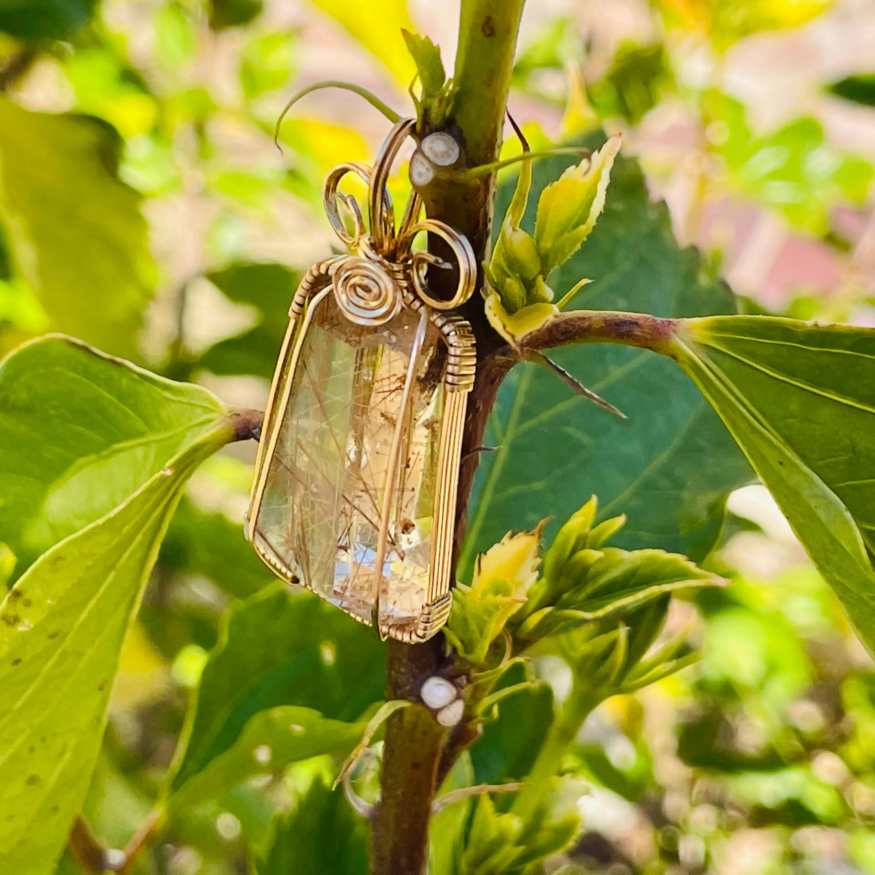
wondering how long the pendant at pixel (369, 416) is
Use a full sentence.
Tip to tip, the pendant at pixel (369, 416) measures about 4.0 centimeters.
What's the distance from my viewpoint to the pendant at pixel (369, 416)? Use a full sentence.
The distance from the camera to the pendant at pixel (369, 416) comes out to 9.6 centimeters.
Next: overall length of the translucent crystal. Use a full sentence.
The longest side of the translucent crystal is approximately 2.6 centimeters.
